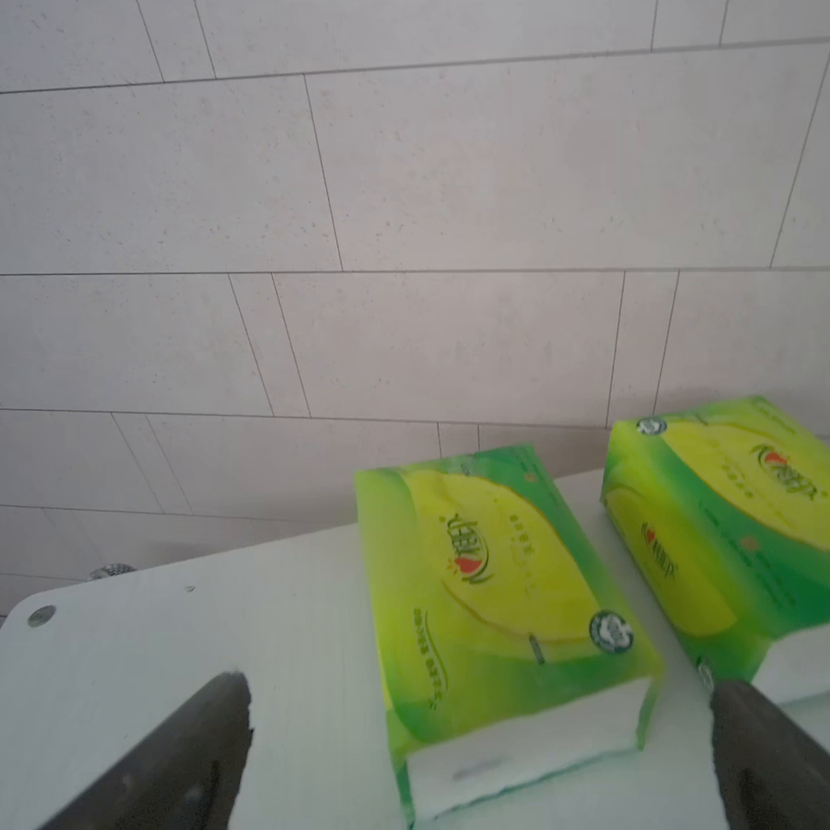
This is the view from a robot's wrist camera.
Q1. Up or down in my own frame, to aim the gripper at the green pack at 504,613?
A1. Down.

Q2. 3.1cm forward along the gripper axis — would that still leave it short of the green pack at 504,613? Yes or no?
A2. Yes.

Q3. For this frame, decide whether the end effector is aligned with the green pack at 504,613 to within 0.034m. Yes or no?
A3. No.

